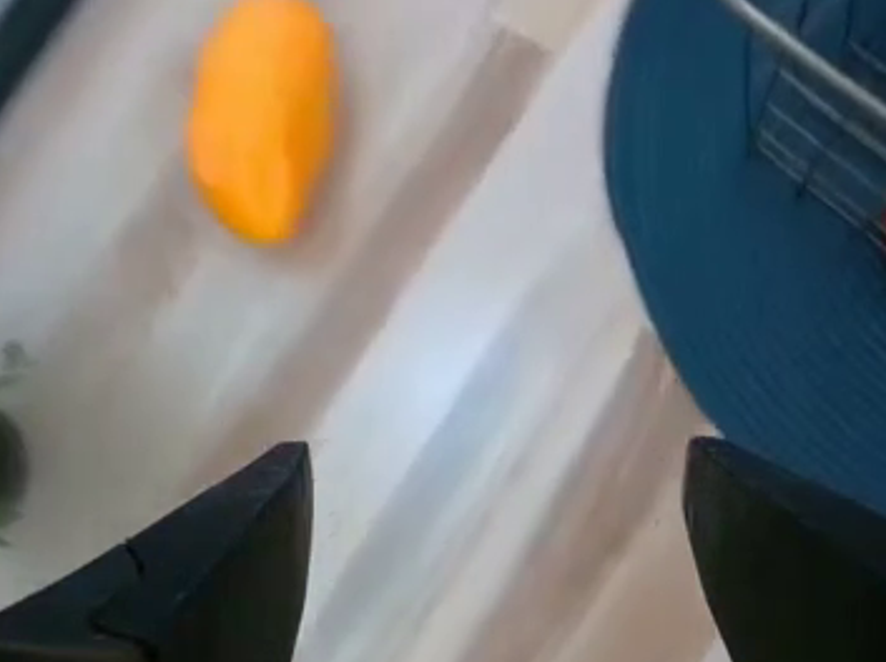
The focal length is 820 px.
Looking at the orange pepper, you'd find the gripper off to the right in this shot.
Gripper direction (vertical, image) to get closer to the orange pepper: up.
